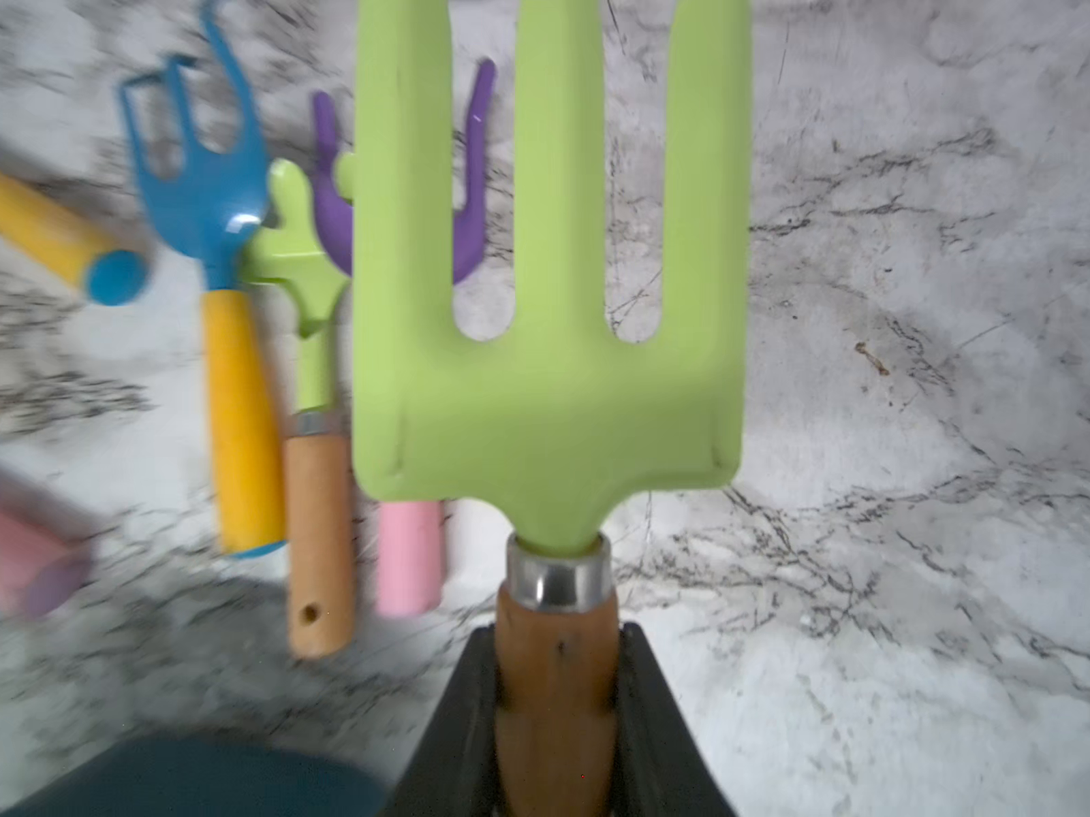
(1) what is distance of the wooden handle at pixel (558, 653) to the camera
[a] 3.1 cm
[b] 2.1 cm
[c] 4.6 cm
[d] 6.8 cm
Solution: d
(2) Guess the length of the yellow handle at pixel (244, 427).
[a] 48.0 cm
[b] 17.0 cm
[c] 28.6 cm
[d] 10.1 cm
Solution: d
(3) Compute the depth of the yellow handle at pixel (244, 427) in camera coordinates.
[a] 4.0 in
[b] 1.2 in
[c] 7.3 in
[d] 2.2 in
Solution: c
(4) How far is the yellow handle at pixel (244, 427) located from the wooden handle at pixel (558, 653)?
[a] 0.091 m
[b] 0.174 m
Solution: b
